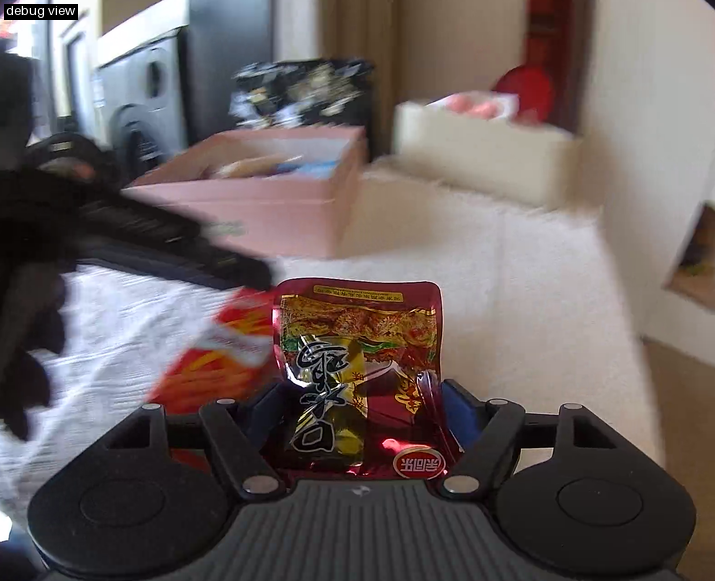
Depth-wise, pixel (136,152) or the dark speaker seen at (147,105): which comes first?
dark speaker seen at (147,105)
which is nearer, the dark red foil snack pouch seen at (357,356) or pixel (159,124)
dark red foil snack pouch seen at (357,356)
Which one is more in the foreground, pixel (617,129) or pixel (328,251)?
pixel (328,251)
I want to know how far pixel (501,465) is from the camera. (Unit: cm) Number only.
6.1
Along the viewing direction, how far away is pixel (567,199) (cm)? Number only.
39.5
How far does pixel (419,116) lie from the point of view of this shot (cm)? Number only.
38.0
